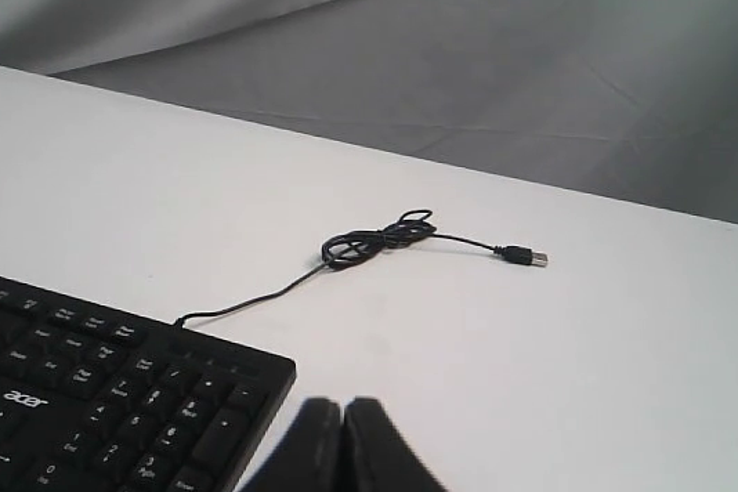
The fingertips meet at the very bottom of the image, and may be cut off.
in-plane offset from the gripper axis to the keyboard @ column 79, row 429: 11.9 centimeters left, 10.0 centimeters down
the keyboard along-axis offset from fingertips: 18.1 centimeters
